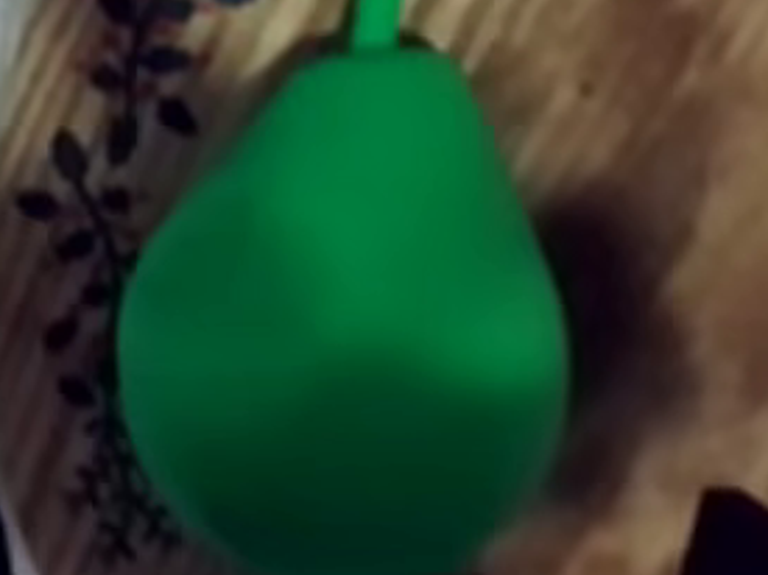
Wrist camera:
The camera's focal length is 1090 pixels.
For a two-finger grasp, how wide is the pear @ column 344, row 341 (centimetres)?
6.1cm.
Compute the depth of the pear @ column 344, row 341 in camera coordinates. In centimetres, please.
13.2cm.
